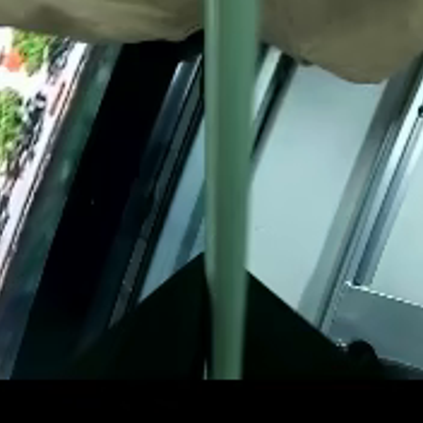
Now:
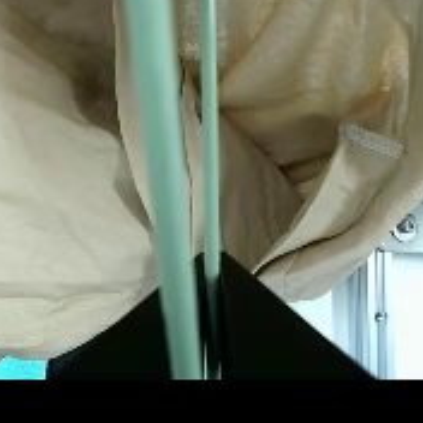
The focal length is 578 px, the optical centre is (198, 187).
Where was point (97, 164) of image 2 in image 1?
out of view
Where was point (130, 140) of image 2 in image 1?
out of view
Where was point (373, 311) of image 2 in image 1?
[418, 104]
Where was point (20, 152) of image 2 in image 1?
out of view
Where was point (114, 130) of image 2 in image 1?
out of view
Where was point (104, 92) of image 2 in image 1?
out of view
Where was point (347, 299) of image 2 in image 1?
[397, 84]
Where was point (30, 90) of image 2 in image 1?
out of view
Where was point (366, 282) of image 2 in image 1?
[422, 75]
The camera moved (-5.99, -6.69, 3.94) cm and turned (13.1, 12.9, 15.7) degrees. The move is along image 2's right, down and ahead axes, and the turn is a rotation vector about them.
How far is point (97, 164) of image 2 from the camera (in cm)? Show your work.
Same point in image 1: out of view, so can't triangulate
Depth ~ 29.5 cm
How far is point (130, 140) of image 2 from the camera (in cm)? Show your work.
Same point in image 1: out of view, so can't triangulate
Depth ~ 29.7 cm
